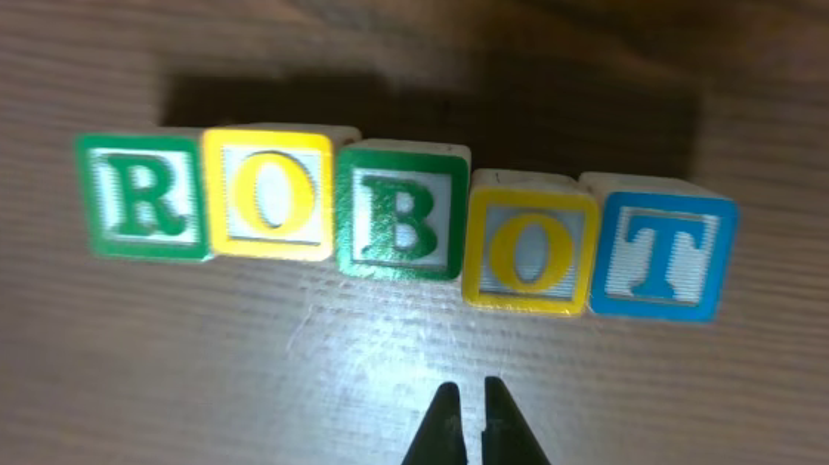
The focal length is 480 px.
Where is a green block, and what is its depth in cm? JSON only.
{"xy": [139, 169], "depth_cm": 11.0}
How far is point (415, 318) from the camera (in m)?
0.150
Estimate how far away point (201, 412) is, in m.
0.163
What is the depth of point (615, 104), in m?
0.130
